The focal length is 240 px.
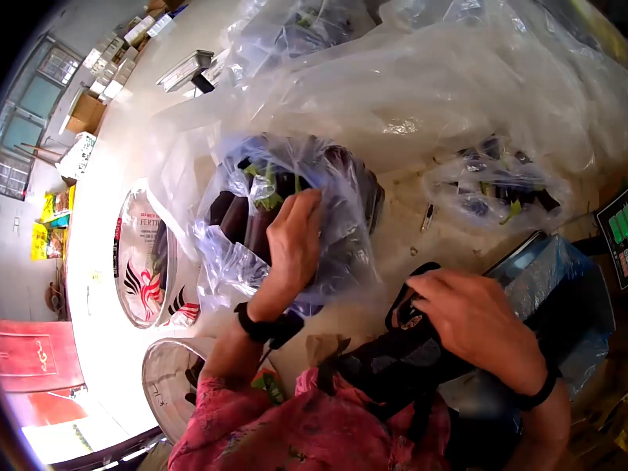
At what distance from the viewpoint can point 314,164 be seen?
0.395 metres

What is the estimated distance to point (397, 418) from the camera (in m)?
0.292

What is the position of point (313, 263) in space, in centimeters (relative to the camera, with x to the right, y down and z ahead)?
(-0.1, 3.6, 31.7)

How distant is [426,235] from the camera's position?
26.67 inches

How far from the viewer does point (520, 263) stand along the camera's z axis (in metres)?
0.481

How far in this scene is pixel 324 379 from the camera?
367mm

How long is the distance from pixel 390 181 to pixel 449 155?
0.711 ft

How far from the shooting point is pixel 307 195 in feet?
0.994

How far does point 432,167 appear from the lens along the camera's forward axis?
68.6cm

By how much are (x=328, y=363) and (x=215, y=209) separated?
1.304 ft

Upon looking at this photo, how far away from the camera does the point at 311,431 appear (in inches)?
8.76

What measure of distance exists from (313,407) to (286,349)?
50.1 centimetres

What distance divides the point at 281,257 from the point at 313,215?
0.068 metres

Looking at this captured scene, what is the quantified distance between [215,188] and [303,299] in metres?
0.328

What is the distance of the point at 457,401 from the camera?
1.693 ft

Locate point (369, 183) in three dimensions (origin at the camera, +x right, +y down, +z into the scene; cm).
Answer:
(12.0, -11.4, 51.2)

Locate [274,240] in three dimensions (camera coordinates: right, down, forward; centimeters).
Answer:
(-4.9, 0.6, 29.9)
